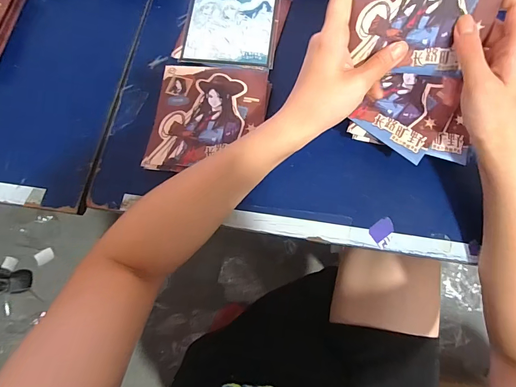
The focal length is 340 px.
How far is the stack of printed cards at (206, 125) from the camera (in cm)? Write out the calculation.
Edge pixels: (142, 167), (266, 72)
True size ≈ 17.3 cm
Size in pixels = √((266 − 142)² + (167 − 72)²) = 156 px
Distance = focal length × true size ÷ size in pixels = 340 × 17.3 ÷ 156 = 37.7 cm
